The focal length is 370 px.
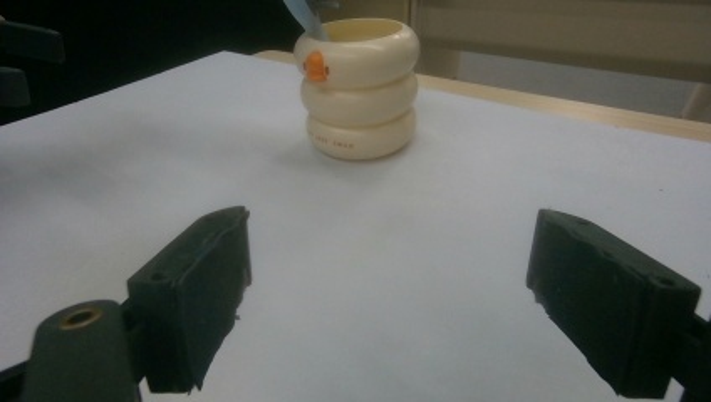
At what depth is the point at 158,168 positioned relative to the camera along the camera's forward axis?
33.6cm

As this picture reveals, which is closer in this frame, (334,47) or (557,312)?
(557,312)

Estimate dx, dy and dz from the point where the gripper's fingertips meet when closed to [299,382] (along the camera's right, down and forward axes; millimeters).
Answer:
(-36, 81, 62)

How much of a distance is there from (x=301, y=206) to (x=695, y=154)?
0.33 meters

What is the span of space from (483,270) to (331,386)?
4.42 inches

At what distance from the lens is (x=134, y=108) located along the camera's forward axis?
1.476ft

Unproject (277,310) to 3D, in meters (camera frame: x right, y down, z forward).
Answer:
(-0.044, 0.063, 0.208)

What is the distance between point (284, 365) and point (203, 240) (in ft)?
0.42

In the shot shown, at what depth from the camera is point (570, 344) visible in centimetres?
18.2

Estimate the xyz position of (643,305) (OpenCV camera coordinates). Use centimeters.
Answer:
(5.2, 1.9, 6.5)

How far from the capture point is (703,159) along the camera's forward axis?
0.30m

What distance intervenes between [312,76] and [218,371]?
0.21 m

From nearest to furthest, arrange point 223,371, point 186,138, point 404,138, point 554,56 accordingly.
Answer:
point 223,371
point 404,138
point 186,138
point 554,56

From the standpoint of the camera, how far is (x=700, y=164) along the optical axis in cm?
29.4

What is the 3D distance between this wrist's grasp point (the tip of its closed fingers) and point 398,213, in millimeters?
157

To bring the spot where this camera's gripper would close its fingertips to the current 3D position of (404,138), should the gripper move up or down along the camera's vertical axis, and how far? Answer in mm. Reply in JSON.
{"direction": "up", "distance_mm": 63}

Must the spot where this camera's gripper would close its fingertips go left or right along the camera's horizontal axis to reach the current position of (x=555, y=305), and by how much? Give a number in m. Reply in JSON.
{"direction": "right", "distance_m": 0.040}

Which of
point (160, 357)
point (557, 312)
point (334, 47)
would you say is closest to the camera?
point (160, 357)

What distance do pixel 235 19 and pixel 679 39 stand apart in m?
1.45

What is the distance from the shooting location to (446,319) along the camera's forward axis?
0.646 feet

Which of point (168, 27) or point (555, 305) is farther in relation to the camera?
point (168, 27)

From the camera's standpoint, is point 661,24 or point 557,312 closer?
point 557,312

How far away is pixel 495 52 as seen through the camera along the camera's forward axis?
1.61m

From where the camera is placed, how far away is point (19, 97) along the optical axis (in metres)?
0.23

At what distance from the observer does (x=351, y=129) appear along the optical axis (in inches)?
11.94

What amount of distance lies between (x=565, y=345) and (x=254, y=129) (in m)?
0.33

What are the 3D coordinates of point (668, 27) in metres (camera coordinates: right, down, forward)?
(1.073, -0.594, 1.243)
